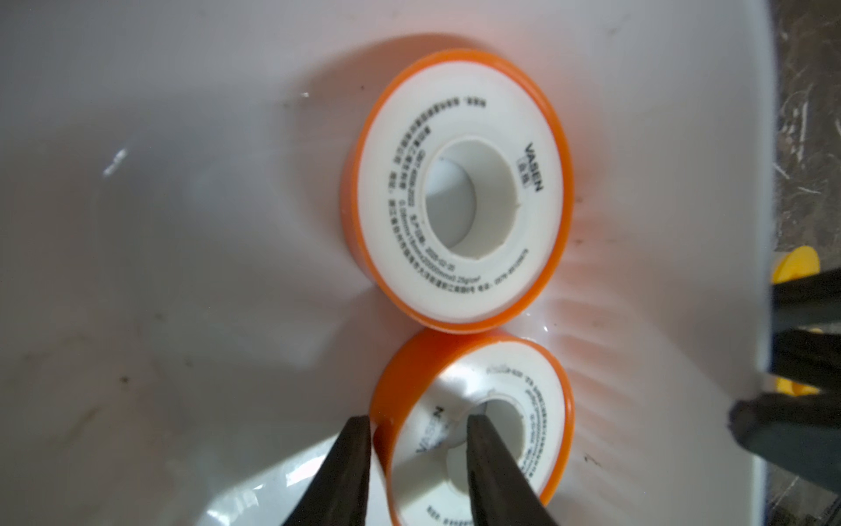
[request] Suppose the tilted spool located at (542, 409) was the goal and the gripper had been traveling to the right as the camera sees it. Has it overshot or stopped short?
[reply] stopped short
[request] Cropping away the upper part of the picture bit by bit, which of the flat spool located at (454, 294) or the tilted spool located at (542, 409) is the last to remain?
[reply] the tilted spool
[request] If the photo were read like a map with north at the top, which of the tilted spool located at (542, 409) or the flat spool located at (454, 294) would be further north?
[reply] the flat spool
